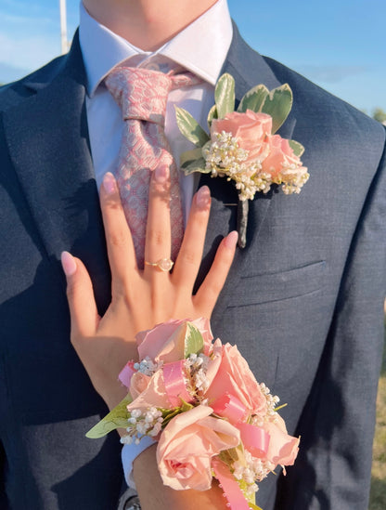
Side to side, the width of the tie knot is about 0.046 meters.
Measured point to point, the tie knot at (140, 93) and the pink paisley tie at (146, 147) are 0.047 meters apart.
